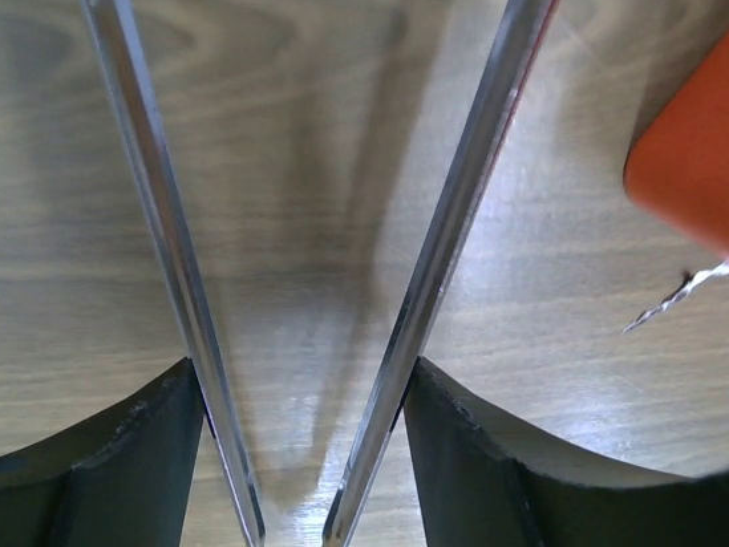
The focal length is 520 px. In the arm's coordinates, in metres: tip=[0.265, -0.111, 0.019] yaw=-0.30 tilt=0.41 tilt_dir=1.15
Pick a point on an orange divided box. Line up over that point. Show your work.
Orange divided box: at (677, 166)
Where the gripper would land: (300, 342)
Offset right in the picture ≈ 0.090 m
Offset up in the picture ≈ 0.057 m
Picture right, in the arm's axes = (cos(yaw), sin(yaw)) = (cos(-0.30), sin(-0.30)) = (0.955, -0.296)
Picture up, in the arm's axes = (-sin(yaw), cos(yaw)) = (0.296, 0.955)
Move = offset right × picture right + offset up × picture up = 0.090 × (0.955, -0.296) + 0.057 × (0.296, 0.955) = (0.103, 0.028) m
Goal = tip + move = (0.265, -0.111) + (0.103, 0.028) = (0.368, -0.083) m
Distance to move = √(0.103² + 0.028²) = 0.107 m
Lined up before moving (within 0.02 m)? 0.107 ≥ 0.02, so no
